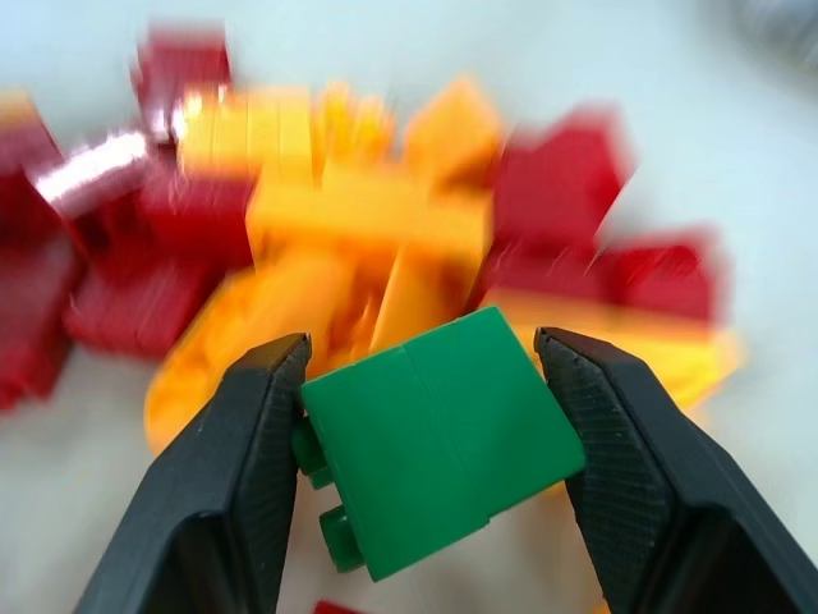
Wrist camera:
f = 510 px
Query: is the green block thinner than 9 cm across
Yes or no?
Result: yes
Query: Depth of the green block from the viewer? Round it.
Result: 8 cm
